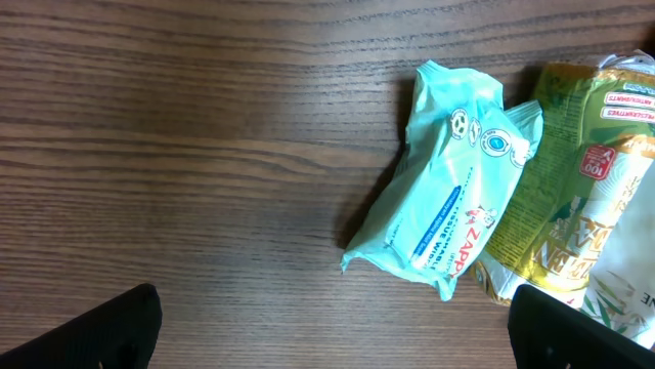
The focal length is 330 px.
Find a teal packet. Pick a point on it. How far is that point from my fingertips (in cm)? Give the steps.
Where the fingertips would meet: pixel (325, 303), depth ~ 9.5 cm
Teal packet: pixel (435, 213), depth ~ 17.1 cm
Ahead = object depth - fingertip depth = 17.1 - 9.5 = 7.6 cm
Right of the fingertips ~ 5.6 cm
Down from the fingertips ~ -1.9 cm
Distance = sqrt(ahead**2 + right**2 + down**2) = sqrt(7.6**2 + 5.6**2 + (-1.9)**2) = 9.6 cm
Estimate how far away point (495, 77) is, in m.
0.185
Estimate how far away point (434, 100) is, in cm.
15.7
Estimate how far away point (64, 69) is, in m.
0.164
